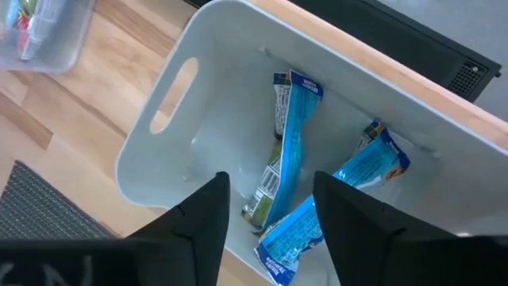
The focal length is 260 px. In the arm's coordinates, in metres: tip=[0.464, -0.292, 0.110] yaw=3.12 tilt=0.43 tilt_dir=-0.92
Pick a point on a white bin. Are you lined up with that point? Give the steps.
White bin: pixel (216, 137)
Spot straight below the gripper: (298, 163)
Offset right in the image ≈ -0.073 m
Offset up in the image ≈ 0.018 m
Image right, in the arm's axes = (cos(yaw), sin(yaw)) = (cos(3.12), sin(3.12)) = (-1.000, 0.022)
Image up, in the arm's axes = (-sin(yaw), cos(yaw)) = (-0.022, -1.000)
Move = offset right × image right + offset up × image up = -0.073 × (-1.000, 0.022) + 0.018 × (-0.022, -1.000) = (0.073, -0.020) m
Target = tip + move = (0.464, -0.292) + (0.073, -0.020) = (0.537, -0.312) m
Length of the move = √(0.073² + (-0.020)²) = 0.076 m
Lined up (within 0.02 m)? 0.076 ≥ 0.02, so no
